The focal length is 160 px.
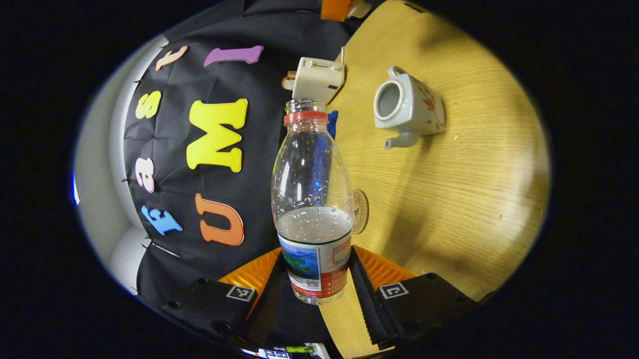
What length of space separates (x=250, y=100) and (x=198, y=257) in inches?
37.65

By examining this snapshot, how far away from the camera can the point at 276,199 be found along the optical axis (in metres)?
0.097

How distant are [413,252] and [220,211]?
72.7cm

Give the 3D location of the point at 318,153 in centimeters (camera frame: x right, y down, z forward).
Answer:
(0.0, -2.0, 9.3)

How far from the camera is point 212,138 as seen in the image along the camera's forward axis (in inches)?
19.88

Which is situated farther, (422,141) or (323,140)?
(422,141)

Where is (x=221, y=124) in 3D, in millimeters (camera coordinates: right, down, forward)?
(-374, -253, 493)

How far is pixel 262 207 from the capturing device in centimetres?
62.4

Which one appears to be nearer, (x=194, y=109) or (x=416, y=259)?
(x=416, y=259)

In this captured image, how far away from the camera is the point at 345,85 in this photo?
38.9cm

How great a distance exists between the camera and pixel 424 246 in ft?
0.455

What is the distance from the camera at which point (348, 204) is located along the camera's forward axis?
10.1 cm

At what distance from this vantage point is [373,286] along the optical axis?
0.069 meters

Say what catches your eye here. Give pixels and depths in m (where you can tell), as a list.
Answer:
- round brown coaster (360, 210)
- wooden table (475, 199)
- teapot (409, 106): 0.100 m
- clear water bottle (312, 199)

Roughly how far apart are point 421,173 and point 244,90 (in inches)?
25.07

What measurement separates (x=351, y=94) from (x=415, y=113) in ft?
1.049

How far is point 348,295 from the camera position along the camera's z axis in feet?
0.961

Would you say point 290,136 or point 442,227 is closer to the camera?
point 290,136
